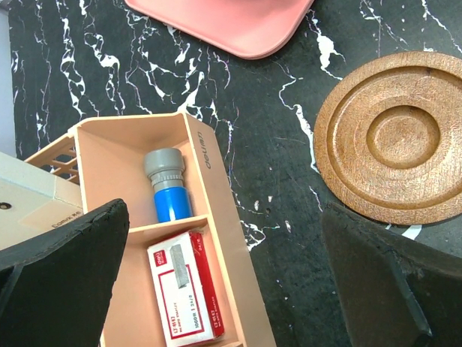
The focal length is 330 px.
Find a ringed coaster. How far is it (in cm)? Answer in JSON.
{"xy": [414, 128], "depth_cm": 19.9}
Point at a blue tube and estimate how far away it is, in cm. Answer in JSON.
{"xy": [172, 200], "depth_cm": 25.1}
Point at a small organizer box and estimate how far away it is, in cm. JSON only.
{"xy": [94, 155], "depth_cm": 22.7}
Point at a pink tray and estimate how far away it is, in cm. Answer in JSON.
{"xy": [240, 20], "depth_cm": 28.1}
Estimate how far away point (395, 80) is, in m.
0.21
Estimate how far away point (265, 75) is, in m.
0.26
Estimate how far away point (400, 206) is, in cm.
19.3
